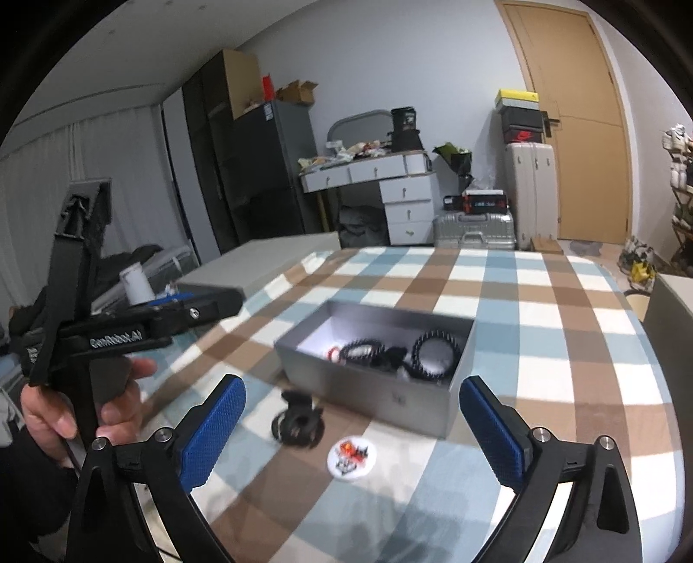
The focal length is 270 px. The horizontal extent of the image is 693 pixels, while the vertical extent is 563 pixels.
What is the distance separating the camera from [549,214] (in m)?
1.220

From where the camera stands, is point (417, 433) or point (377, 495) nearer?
point (377, 495)

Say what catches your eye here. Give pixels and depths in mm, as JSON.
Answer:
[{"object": "box", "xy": [368, 390], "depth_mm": 212}, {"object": "badge", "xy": [352, 458], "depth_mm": 191}]

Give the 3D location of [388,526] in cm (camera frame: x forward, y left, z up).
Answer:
(13.6, -2.4, -15.8)

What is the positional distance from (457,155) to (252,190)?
66.41 inches

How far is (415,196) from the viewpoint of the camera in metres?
1.607

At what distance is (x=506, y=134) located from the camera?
128.7cm

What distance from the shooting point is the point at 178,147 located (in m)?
2.190

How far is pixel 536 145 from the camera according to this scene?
1065 millimetres

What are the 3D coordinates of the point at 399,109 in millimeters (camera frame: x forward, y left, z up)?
(1366, -293, 1216)

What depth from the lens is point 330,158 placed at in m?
1.782

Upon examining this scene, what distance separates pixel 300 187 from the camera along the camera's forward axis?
6.423ft

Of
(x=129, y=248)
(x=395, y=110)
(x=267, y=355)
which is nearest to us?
(x=267, y=355)

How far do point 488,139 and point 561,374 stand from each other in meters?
2.007

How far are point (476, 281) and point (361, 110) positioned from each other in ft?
6.803

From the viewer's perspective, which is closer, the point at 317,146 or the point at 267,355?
the point at 267,355

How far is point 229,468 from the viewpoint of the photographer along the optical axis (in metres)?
0.195

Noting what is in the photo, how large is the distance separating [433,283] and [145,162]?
3650 millimetres
